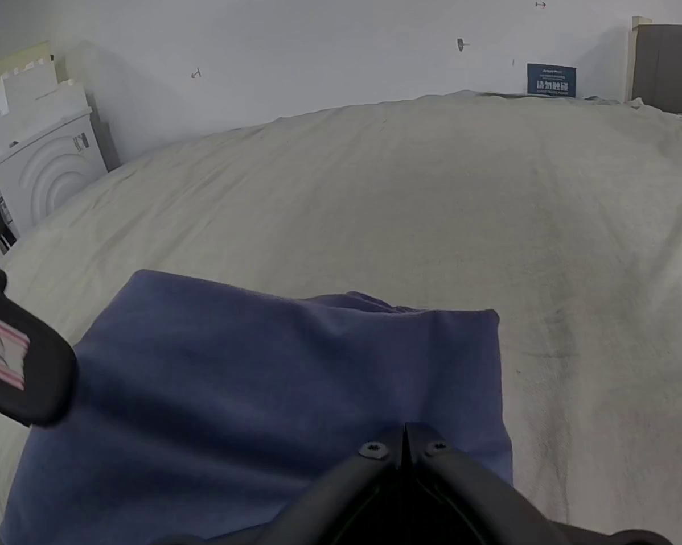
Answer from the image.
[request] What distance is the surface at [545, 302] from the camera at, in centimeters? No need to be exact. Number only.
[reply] 16
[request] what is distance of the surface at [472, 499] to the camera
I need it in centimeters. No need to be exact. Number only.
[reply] 5
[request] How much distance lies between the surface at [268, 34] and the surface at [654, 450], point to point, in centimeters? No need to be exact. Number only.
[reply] 132
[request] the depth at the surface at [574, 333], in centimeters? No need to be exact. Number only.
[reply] 14
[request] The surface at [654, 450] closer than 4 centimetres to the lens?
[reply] nope
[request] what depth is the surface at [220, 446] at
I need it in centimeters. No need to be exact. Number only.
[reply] 13
